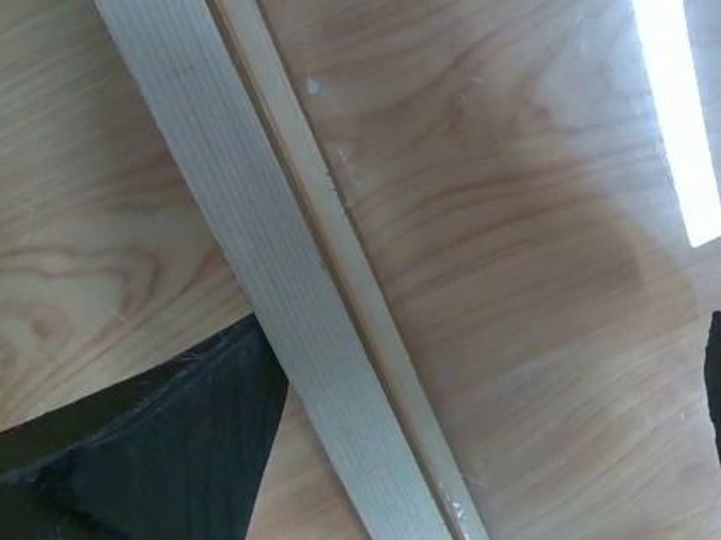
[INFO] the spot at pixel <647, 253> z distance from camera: 16 cm
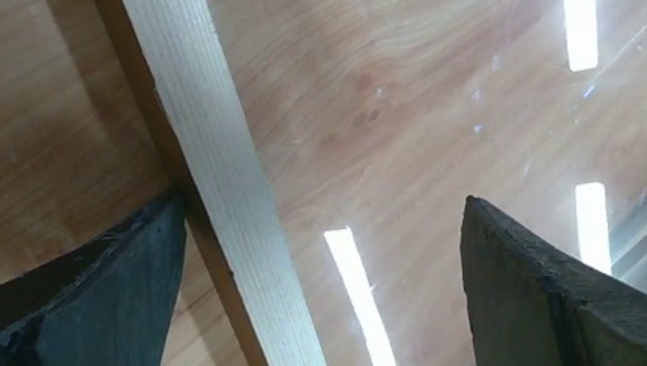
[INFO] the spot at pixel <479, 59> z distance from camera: 21 cm
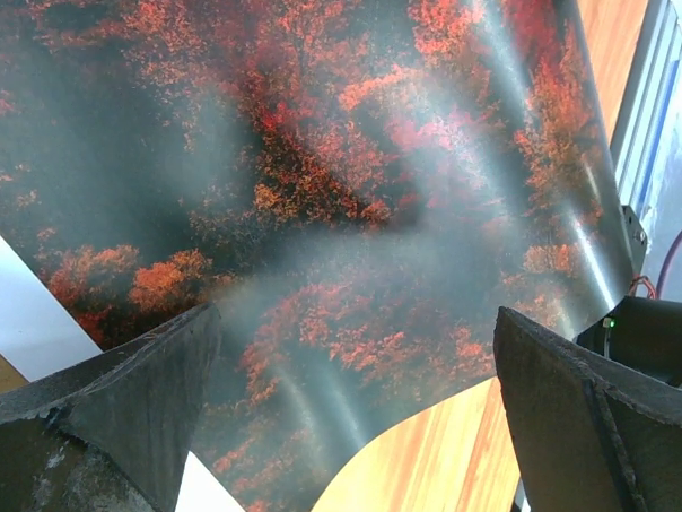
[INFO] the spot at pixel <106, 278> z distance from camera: 13 cm
